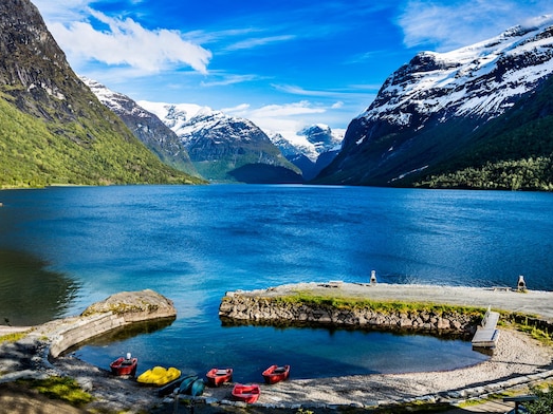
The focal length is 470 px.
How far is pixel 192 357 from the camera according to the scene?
43022mm

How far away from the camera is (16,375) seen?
1189 inches

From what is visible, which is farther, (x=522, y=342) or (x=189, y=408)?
(x=522, y=342)

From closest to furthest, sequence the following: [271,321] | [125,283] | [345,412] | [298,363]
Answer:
[345,412] → [298,363] → [271,321] → [125,283]

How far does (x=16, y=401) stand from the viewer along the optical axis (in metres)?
25.7

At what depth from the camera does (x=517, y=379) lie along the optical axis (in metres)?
31.6

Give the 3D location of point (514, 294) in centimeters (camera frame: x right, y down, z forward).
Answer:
(2962, 1088, 5707)

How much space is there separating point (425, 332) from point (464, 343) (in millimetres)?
4439

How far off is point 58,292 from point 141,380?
3862 centimetres

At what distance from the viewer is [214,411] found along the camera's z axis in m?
27.9

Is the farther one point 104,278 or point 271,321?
point 104,278

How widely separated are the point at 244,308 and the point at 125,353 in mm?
15387

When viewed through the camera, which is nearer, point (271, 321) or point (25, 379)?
point (25, 379)

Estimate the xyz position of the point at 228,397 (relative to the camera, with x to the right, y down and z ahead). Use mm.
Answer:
(-3161, 12763, 31398)

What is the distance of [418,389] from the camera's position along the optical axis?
34.0 m

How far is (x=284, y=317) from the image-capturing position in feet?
176

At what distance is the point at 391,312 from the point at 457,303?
794cm

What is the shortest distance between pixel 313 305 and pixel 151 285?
95.4 feet

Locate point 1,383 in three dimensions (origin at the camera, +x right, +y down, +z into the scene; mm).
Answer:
(-16112, 10406, 28117)

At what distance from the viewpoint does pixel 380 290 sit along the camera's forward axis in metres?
59.2

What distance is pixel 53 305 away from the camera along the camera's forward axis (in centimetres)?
6004

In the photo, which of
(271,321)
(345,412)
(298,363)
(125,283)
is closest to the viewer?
(345,412)

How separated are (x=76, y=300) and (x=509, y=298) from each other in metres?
54.6
